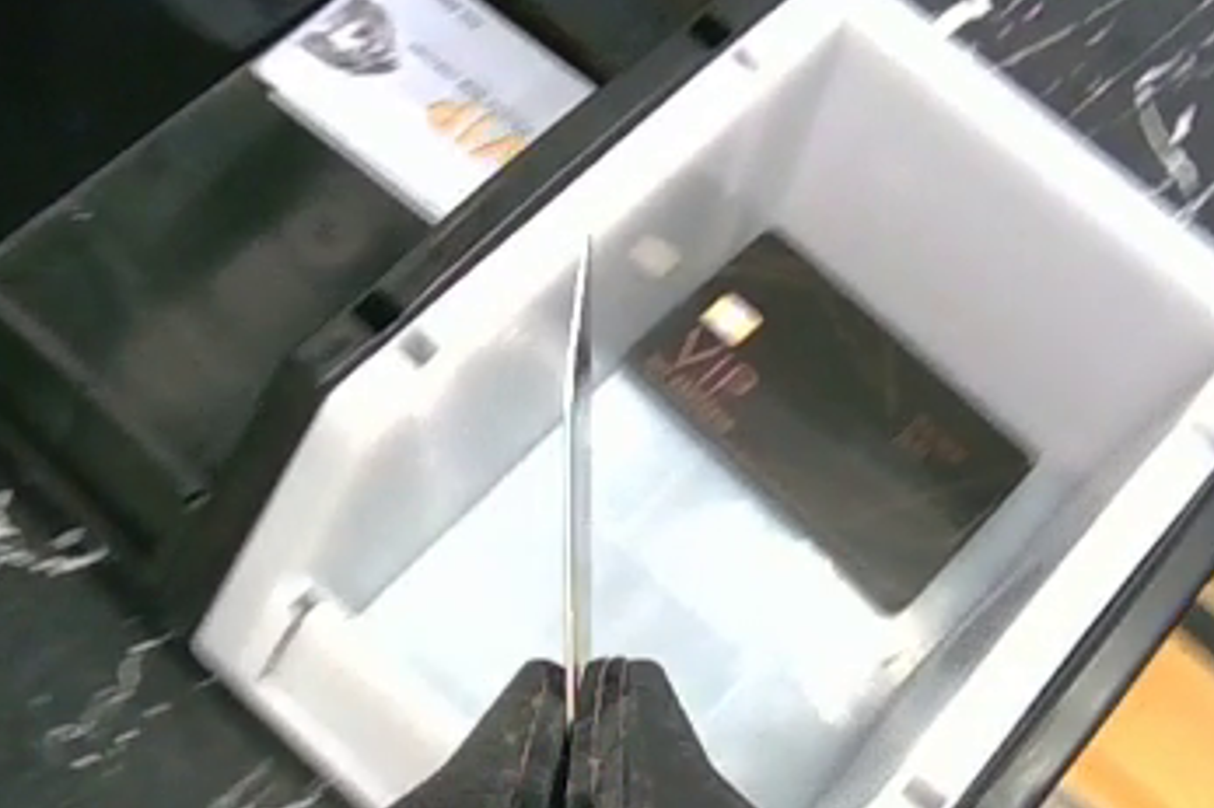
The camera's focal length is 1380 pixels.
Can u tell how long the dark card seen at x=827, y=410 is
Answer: The true length of the dark card seen at x=827, y=410, not its pixel size, is 8.5 cm.
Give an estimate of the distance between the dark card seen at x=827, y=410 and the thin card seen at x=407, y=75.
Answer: The real-world distance between the dark card seen at x=827, y=410 and the thin card seen at x=407, y=75 is approximately 13.2 cm.
